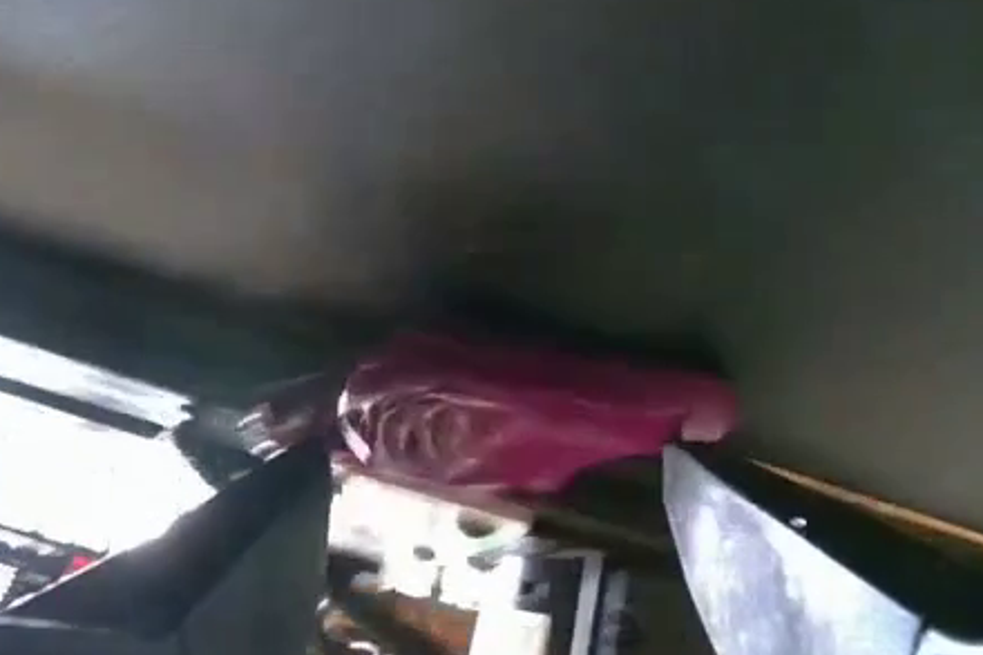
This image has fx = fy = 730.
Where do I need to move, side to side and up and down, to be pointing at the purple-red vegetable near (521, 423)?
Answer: Right by 0.1 inches, then up by 0.4 inches
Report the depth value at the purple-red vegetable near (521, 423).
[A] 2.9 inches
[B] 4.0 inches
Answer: B
